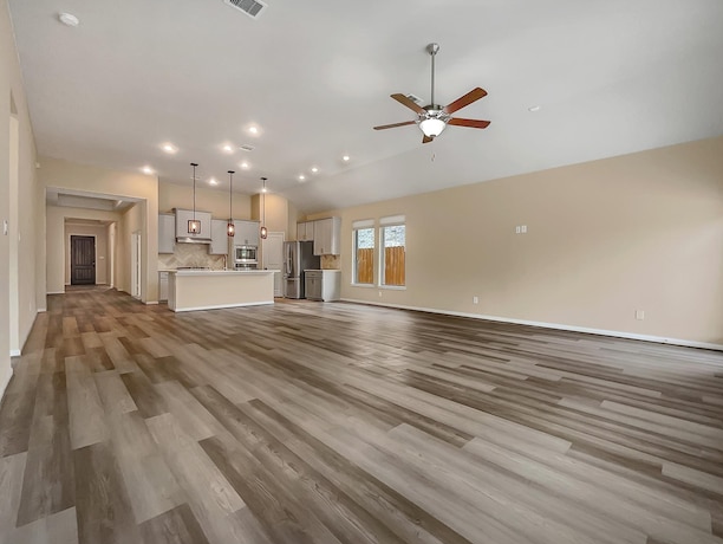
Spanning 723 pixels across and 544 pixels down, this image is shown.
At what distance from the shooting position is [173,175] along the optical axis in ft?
27.2

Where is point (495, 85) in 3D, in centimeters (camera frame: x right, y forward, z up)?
(166, 404, 231)

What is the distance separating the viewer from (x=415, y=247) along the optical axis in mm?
8038

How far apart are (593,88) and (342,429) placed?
4.96 meters

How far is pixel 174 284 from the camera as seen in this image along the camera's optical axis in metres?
7.14

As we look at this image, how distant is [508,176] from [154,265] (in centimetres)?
867

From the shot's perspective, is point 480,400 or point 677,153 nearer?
point 480,400

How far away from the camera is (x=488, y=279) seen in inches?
263

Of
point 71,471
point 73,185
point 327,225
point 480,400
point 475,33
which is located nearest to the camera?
point 71,471

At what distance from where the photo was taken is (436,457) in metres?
1.84

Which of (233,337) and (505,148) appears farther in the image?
(505,148)

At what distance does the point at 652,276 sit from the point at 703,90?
8.03ft

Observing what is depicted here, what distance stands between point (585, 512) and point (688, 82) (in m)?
5.03

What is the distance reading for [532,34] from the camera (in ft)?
10.3

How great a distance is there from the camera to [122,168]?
298 inches

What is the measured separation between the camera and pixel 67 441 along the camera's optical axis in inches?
75.8

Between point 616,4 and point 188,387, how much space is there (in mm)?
4946

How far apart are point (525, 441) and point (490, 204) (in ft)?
18.0

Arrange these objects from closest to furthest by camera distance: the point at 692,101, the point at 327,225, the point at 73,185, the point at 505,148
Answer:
the point at 692,101 → the point at 505,148 → the point at 73,185 → the point at 327,225

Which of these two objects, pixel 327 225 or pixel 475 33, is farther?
pixel 327 225

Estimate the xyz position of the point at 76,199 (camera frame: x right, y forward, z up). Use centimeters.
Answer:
(-869, 977, 220)

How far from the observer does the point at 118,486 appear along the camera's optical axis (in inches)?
60.4

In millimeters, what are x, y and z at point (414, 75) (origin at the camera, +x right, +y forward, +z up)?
(608, 3777, 2286)
